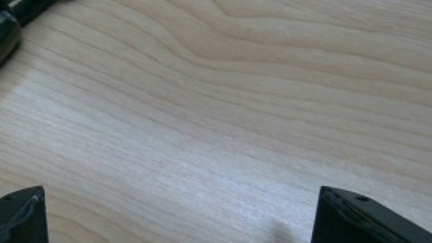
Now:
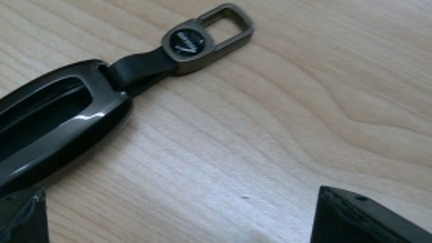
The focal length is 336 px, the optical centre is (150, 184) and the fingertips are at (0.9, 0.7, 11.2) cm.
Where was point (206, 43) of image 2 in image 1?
out of view
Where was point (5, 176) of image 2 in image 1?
out of view
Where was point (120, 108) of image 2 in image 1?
[5, 27]
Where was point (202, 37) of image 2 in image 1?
out of view
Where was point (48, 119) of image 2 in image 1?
out of view
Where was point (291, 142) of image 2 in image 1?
[175, 42]
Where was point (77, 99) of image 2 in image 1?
out of view
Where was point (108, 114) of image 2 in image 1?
out of view
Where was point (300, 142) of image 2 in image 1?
[184, 41]
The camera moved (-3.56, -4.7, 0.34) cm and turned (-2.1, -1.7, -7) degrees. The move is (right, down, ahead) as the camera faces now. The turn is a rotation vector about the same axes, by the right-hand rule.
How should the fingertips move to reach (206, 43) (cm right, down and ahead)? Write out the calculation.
In image 1: out of view, so can't triangulate
Depth by eye ≈ 14.4 cm
Right of the camera = (x - centre x) × depth / focal length = (206 - 150) × 14.4 / 336 = 2.4 cm
Down from the camera = (y - centre y) × depth / focal length = (43 - 184) × 14.4 / 336 = -6.0 cm
Offset = (right, down, depth) - fingertips = (2.4, -6.0, 14.4) - (0.9, 0.7, 11.2) = (1.5, -6.7, 3.2) cm
Would the fingertips close on that exact spot? no
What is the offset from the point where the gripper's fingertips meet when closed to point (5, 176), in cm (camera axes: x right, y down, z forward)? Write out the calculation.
In image 1: out of view, so can't triangulate
Depth by eye ≈ 12.7 cm
Right of the camera = (x - centre x) × depth / focal length = (5 - 150) × 12.7 / 336 = -5.5 cm
Down from the camera = (y - centre y) × depth / focal length = (176 - 184) × 12.7 / 336 = -0.3 cm
Offset = (right, down, depth) - fingertips = (-5.5, -0.3, 12.7) - (0.9, 0.7, 11.2) = (-6.4, -1.0, 1.5) cm
Would the fingertips close on that exact spot? no
